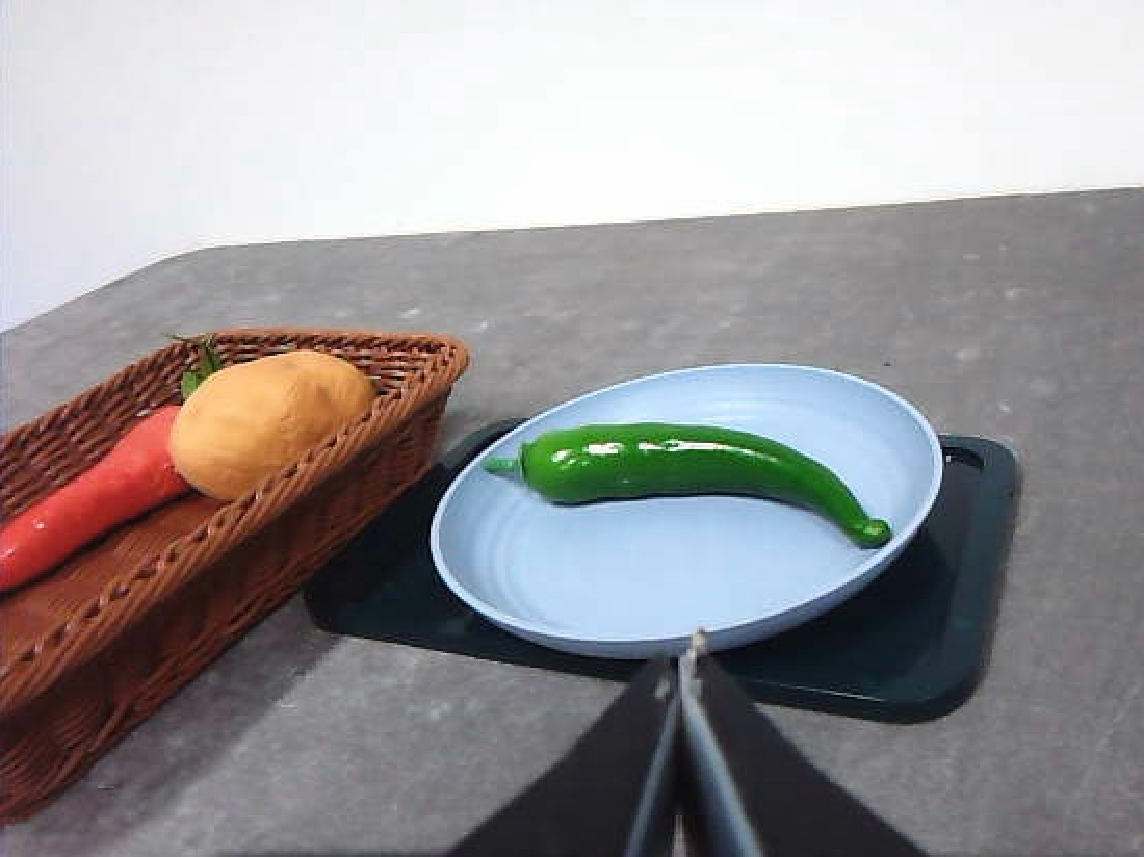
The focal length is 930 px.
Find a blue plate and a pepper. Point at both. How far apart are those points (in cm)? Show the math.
Blue plate: pixel (610, 581), depth ≈ 35.8 cm
Pepper: pixel (591, 462), depth ≈ 38.8 cm
Gap in the image plane ≈ 4.8 cm
Depth gap = 38.8 - 35.8 = 3.0 cm
Distance = √(gap in the image plane² + depth gap²) = √(4.8² + 3.0²) = 5.7 cm
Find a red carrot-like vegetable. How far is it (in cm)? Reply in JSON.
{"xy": [134, 477], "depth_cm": 42.0}
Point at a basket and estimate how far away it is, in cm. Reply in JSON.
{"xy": [130, 618], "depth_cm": 29.4}
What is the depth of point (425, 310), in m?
0.689
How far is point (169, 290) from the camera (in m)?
0.856
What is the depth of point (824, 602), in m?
0.297
